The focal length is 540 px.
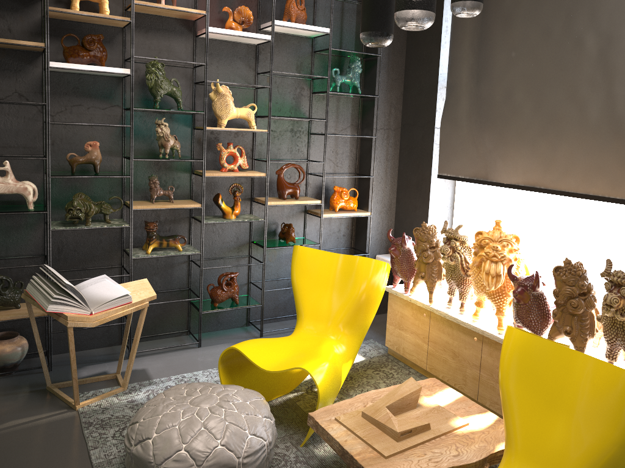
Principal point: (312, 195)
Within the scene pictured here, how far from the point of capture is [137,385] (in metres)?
3.36

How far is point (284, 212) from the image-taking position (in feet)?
14.8

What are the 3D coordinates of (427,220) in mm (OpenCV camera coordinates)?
(956, 216, 4488)

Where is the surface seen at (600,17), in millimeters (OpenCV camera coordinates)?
(1688, -1044, 3167)

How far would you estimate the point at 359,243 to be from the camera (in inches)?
191

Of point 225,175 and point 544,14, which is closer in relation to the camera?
point 544,14

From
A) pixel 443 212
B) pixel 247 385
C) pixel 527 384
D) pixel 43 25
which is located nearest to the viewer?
pixel 527 384

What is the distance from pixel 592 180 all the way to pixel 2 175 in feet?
12.0

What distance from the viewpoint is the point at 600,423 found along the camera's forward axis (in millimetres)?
1833

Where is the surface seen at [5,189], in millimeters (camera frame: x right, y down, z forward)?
(-1878, -35, 3300)

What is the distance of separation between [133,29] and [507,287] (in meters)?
2.80

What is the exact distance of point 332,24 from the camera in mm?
4206

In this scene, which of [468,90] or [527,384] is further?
[468,90]

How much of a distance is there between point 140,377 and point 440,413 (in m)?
1.95

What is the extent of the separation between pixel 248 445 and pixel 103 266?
204cm

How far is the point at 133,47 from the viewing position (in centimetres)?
350

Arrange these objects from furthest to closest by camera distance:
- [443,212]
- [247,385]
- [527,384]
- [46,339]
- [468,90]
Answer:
1. [443,212]
2. [468,90]
3. [46,339]
4. [247,385]
5. [527,384]

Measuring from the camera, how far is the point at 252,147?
4.30m

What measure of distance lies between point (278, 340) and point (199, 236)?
1.30m

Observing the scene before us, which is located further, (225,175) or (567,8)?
(225,175)

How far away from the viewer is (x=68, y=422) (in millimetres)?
2929

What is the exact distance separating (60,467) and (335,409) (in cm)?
133

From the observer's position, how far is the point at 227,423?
7.66ft
